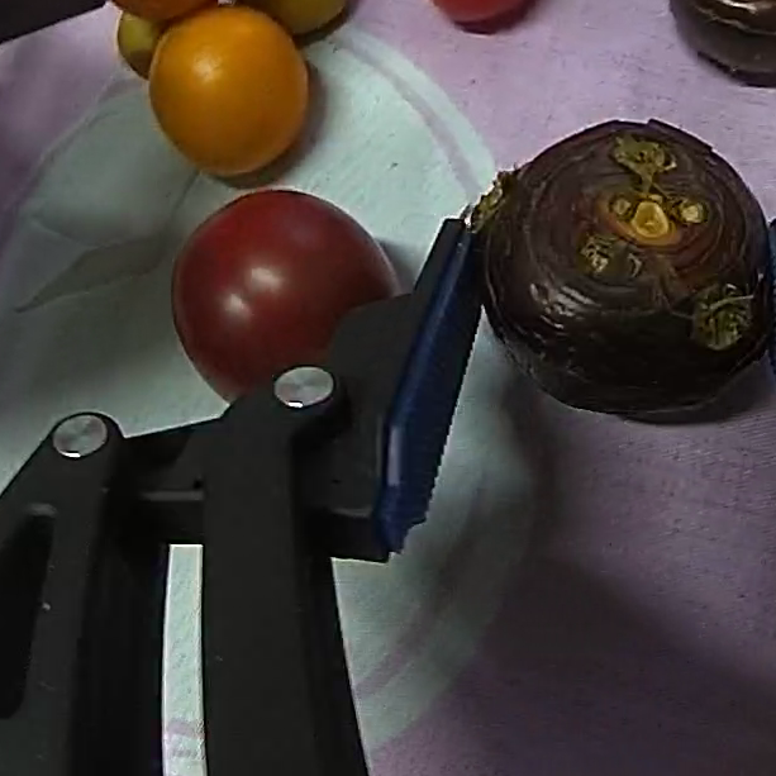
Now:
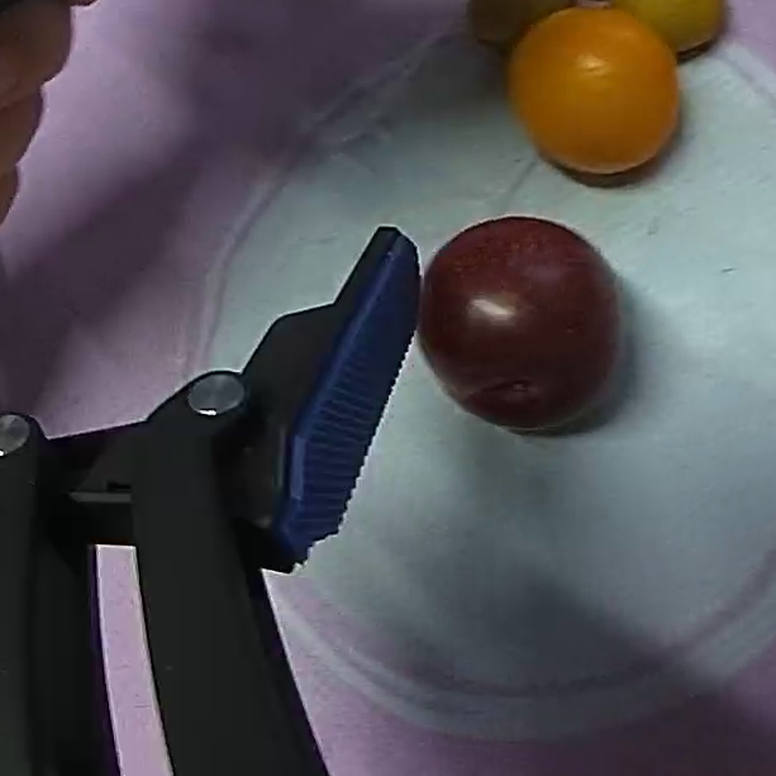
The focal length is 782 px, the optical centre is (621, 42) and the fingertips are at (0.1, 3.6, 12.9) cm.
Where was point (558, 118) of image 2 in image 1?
[189, 128]
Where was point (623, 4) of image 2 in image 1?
[243, 2]
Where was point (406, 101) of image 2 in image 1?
[87, 154]
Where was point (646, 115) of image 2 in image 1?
[266, 109]
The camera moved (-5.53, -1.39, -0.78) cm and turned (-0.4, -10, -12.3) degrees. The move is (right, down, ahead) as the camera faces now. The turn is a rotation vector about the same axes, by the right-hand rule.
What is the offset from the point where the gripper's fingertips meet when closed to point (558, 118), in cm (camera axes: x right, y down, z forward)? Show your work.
In image 1: (189, 128)
Lens distortion: too large to triangulate
Estimated depth ≈ 15.8 cm
Right of the camera = (x − centre x) × depth / focal length = (558 − 621) × 15.8 / 782 = -1.3 cm
Down from the camera = (y − centre y) × depth / focal length = (118 − 42) × 15.8 / 782 = 1.5 cm
From the fingertips = (right, down, depth) − fingertips = (-1.3, 1.5, 15.8) − (0.1, 3.6, 12.9) = (-1.4, -2.1, 2.9) cm
Would closing now pinch that exact spot? no
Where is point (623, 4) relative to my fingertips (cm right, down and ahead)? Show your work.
In image 1: (243, 2)
Lens distortion: too large to triangulate
Estimated depth ≈ 18.4 cm
Right of the camera = (x − centre x) × depth / focal length = (623 − 621) × 18.4 / 782 = 0.0 cm
Down from the camera = (y − centre y) × depth / focal length = (4 − 42) × 18.4 / 782 = -0.9 cm
From the fingertips = (right, down, depth) − fingertips = (0.0, -0.9, 18.4) − (0.1, 3.6, 12.9) = (-0.1, -4.5, 5.5) cm
Would closing now pinch that exact spot? no
